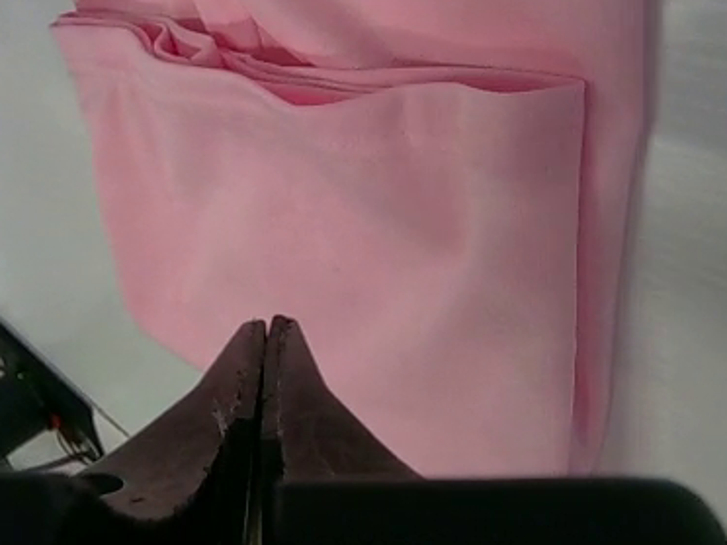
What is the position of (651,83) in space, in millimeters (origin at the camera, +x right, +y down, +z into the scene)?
(58, -38, 159)

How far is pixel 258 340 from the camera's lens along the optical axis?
0.13 m

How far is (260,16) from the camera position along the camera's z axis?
0.21 m

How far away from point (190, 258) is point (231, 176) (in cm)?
6.3

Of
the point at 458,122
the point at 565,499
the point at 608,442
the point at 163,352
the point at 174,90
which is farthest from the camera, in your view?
the point at 163,352

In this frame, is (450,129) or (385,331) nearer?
(450,129)

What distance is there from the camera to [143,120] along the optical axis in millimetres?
281

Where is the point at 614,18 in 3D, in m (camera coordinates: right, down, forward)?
(0.050, -0.051, 0.156)

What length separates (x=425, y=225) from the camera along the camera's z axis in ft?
0.70

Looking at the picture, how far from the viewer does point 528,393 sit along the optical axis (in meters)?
0.22

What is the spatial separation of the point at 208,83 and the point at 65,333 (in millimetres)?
372

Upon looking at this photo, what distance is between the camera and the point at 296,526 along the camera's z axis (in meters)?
0.03

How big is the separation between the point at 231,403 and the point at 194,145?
0.18m

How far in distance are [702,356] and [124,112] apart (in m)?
0.22

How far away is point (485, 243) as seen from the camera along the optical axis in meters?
0.20

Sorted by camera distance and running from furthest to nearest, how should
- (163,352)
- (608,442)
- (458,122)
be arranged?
1. (163,352)
2. (608,442)
3. (458,122)

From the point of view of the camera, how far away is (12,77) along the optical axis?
38.8cm

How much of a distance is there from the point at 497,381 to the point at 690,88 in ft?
0.32

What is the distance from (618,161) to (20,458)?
70.8 centimetres

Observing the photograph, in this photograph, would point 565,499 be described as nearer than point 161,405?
Yes

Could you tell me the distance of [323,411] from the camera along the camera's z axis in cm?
9.8

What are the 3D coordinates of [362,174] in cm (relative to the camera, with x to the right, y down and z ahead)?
(-0.1, -2.8, 21.7)

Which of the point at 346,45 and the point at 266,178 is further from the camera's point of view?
the point at 266,178
